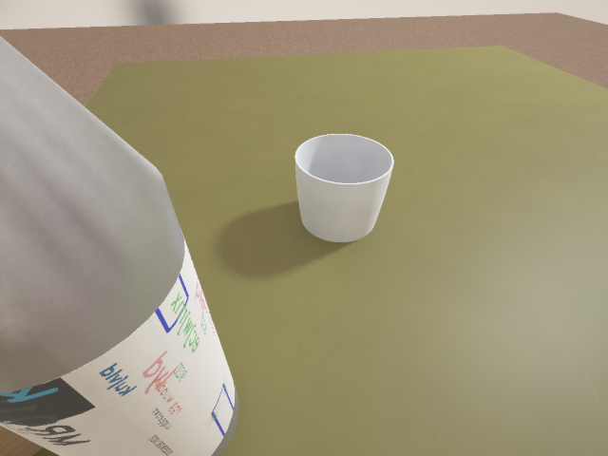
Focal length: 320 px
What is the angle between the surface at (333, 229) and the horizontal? 84°
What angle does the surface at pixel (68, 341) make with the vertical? 0°
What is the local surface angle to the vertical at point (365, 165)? 4°
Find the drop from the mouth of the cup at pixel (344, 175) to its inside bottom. 6 cm
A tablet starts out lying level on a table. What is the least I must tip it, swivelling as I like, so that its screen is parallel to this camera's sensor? 47°
